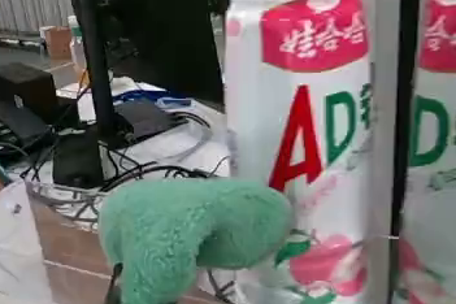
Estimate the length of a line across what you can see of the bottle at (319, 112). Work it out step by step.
Physical size ≈ 5.5 cm
Endpoints: (226, 115), (370, 111)
Size in the image = √((370 - 226)² + (115 - 111)²) = 144 px
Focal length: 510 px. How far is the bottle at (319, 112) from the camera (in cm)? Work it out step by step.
Distance = focal length × physical size / size in the image = 510 × 5.5 / 144 = 19.5 cm
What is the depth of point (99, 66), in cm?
101.3
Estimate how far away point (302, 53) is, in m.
0.176
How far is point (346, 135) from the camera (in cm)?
19.0
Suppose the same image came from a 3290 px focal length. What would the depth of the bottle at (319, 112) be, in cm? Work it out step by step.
Distance = focal length × physical size / size in the image = 3290 × 5.5 / 144 = 125.7 cm
